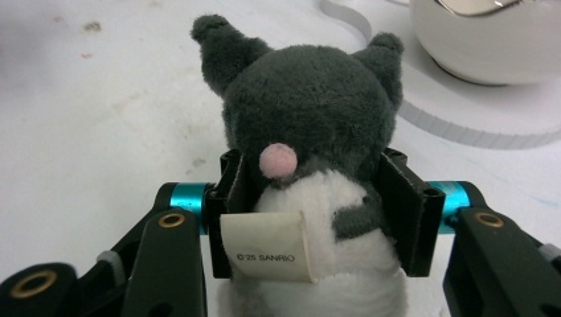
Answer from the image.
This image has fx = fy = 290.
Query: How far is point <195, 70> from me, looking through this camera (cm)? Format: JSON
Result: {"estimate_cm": 25.7}
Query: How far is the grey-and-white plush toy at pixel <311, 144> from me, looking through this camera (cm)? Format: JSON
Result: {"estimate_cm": 6.7}
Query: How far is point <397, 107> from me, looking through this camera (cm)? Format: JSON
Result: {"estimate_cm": 9.8}
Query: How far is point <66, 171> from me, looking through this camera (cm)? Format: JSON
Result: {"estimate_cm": 19.7}
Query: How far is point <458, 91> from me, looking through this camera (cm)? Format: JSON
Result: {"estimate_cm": 21.1}
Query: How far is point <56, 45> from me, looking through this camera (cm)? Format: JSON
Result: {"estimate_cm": 29.4}
